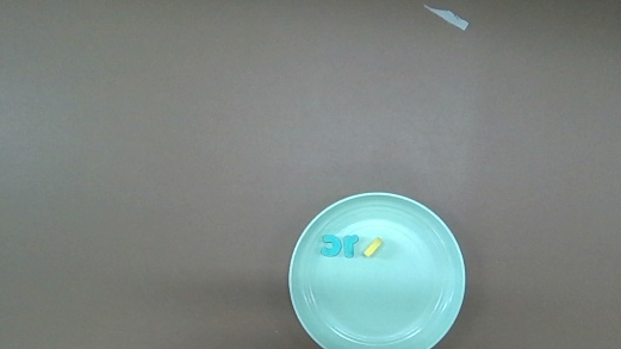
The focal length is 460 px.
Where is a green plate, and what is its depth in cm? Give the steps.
Location: (378, 306)
Opposite edges: (315, 218), (438, 341)
Size in pixels = √((438 − 315)² + (341 − 218)²) = 174 px
Physical size ≈ 19.7 cm
Depth = focal length × physical size / size in pixels = 460 × 19.7 / 174 = 52.1 cm
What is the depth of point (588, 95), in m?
0.524
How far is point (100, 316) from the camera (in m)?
0.559
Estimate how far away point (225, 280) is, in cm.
55.1
